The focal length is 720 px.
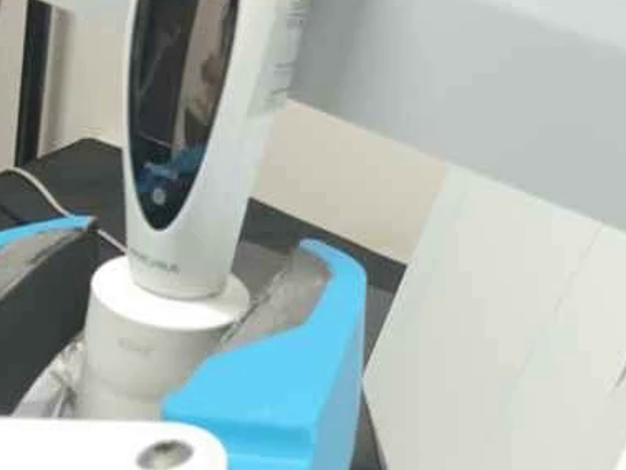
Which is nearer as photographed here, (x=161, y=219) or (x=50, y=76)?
(x=161, y=219)

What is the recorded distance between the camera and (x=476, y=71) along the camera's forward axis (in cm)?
16.3

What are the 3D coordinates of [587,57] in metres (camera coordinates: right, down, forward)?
(0.061, -0.040, 0.154)

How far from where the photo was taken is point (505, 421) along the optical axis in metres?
0.341

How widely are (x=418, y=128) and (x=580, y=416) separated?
0.172m

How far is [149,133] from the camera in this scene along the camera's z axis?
0.153 m

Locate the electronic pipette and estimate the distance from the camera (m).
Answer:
(194, 126), 0.149 m

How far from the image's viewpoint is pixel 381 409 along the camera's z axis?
49.0cm

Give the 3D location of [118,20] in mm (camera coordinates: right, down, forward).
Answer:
(-49, -55, 190)

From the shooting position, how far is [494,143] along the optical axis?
0.167m

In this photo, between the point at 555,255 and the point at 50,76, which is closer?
the point at 555,255

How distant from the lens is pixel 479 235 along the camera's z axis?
385 mm

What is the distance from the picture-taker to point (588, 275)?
29.1 centimetres

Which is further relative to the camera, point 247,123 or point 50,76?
point 50,76

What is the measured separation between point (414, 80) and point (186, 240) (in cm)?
6.4

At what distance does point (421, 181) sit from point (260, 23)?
92.9cm

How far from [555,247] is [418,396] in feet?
0.522

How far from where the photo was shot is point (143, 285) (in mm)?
170
